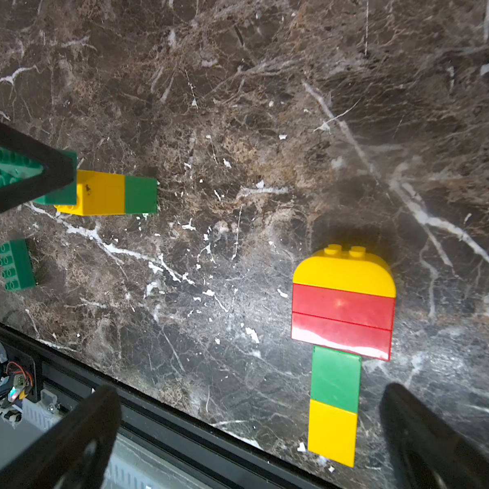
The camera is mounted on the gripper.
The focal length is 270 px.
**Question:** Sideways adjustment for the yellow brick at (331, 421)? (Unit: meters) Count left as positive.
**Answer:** -0.055

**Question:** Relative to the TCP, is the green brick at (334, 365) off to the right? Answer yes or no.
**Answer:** Yes

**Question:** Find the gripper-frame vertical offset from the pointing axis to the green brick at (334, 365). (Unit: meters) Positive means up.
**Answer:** -0.063

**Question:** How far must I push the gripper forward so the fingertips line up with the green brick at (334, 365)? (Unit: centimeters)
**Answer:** 6.9

